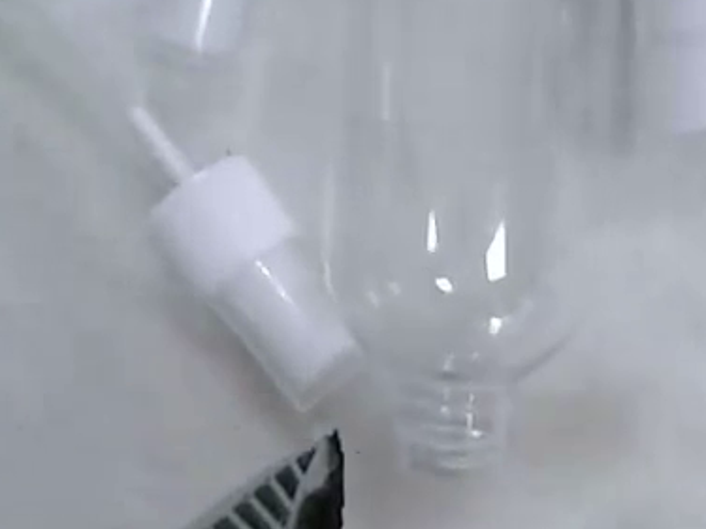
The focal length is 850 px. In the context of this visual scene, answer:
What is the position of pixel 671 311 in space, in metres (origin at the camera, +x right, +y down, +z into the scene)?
(0.056, 0.008, 0.145)

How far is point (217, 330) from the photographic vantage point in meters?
0.174

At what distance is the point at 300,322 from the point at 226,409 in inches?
1.05

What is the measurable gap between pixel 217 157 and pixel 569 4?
7.4cm

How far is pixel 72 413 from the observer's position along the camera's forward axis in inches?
7.29

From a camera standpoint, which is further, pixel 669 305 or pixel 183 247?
pixel 183 247

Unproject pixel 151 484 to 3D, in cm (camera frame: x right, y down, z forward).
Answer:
(-4.2, 4.6, 17.7)

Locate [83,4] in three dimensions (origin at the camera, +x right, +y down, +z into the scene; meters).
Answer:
(-0.056, -0.054, 0.188)

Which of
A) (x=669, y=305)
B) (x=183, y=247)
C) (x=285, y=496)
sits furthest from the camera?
(x=183, y=247)

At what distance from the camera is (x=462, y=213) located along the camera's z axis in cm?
15.7

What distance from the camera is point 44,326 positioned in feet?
0.620

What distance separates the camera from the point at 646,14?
0.148m

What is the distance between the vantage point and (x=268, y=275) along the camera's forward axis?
0.165 meters

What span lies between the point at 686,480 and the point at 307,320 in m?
0.074

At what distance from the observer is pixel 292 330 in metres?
0.161

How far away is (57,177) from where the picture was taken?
0.190m

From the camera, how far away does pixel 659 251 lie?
14.6cm

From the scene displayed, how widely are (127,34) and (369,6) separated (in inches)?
2.11

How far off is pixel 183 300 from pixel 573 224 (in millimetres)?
80

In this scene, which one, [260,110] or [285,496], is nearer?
[285,496]

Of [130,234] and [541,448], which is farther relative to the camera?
[130,234]

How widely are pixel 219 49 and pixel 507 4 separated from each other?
2.31 inches

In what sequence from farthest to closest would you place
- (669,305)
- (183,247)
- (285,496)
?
1. (183,247)
2. (669,305)
3. (285,496)
